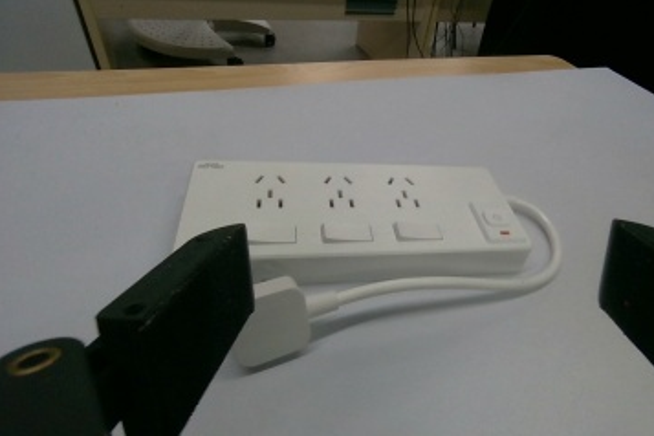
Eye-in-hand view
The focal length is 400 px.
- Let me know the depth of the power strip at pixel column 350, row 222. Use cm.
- Looks like 24.2 centimeters.
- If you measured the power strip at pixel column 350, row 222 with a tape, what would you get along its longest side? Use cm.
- It's 21.0 centimeters long.
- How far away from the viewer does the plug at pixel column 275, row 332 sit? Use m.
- Roughly 0.188 meters from the viewpoint.
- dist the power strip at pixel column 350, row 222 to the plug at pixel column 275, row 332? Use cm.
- Roughly 8.1 centimeters in a straight line.
